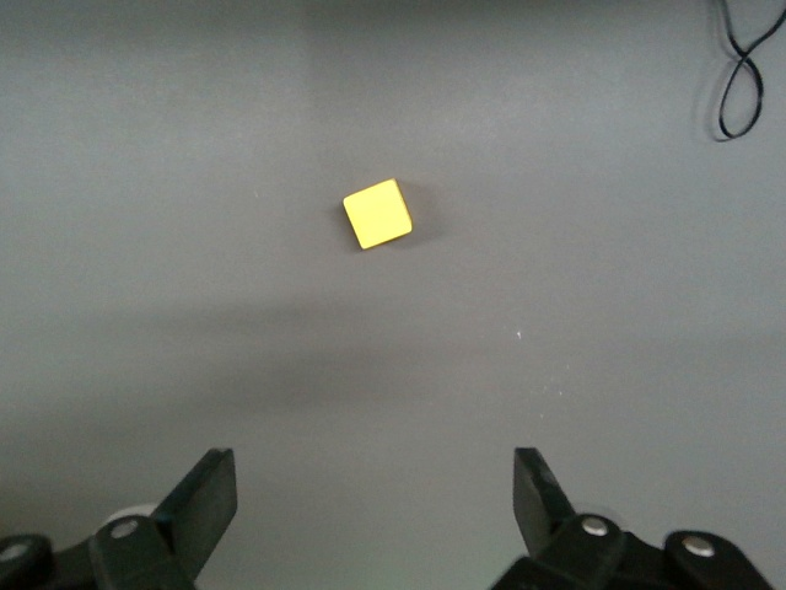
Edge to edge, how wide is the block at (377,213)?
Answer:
5.4 centimetres.
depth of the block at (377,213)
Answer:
42.9 centimetres.
